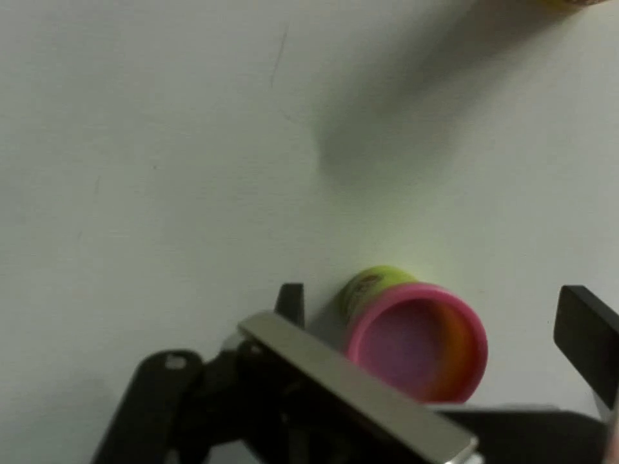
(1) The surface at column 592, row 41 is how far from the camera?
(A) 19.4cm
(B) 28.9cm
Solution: (A) 19.4cm
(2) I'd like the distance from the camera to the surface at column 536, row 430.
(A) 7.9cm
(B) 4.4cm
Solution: (A) 7.9cm
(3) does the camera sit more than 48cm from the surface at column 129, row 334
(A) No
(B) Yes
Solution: (A) No
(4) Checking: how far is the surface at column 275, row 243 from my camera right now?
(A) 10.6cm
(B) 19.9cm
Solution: (B) 19.9cm
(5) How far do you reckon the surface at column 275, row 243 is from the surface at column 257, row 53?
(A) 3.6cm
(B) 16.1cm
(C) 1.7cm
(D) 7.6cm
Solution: (D) 7.6cm
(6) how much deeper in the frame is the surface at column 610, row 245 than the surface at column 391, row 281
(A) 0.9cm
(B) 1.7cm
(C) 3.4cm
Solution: (C) 3.4cm
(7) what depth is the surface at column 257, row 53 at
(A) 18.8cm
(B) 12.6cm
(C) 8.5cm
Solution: (A) 18.8cm
